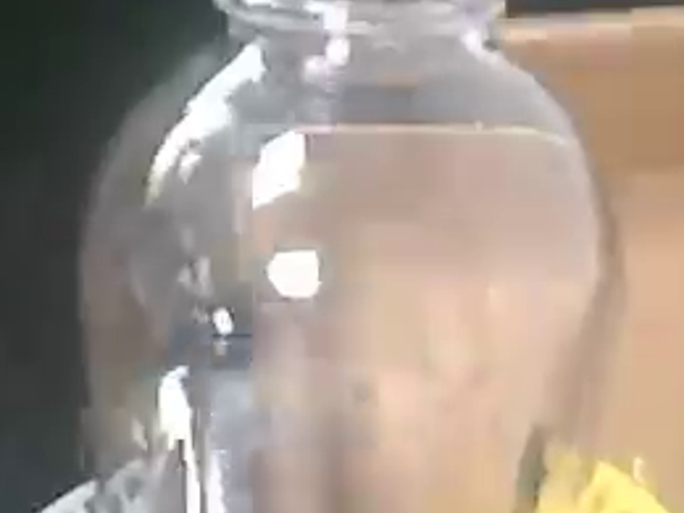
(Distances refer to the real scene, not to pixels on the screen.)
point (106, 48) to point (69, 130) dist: 3.8 cm
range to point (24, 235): 34.3 cm
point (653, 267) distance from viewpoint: 35.6 cm
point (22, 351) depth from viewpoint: 31.8 cm
